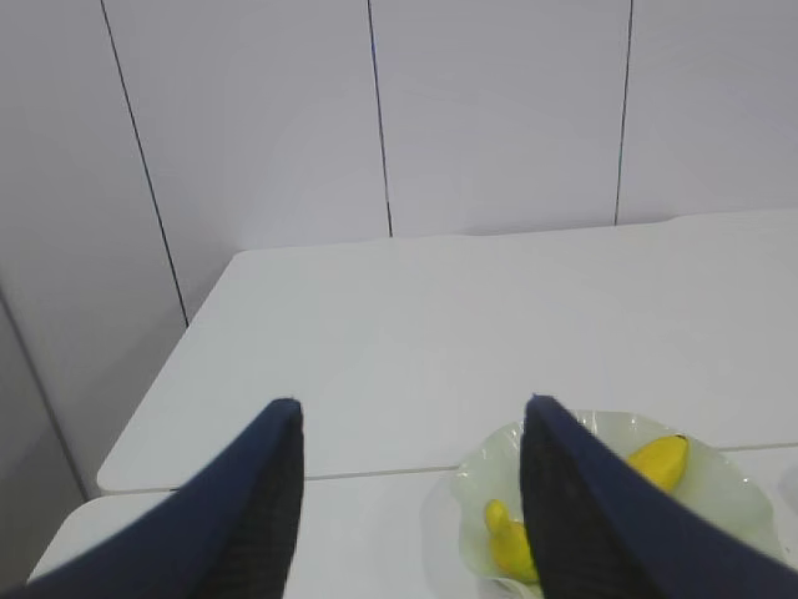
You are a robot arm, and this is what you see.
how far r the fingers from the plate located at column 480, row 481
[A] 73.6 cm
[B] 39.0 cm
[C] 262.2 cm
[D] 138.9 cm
B
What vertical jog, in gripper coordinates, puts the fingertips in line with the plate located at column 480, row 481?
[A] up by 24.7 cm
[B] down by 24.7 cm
B
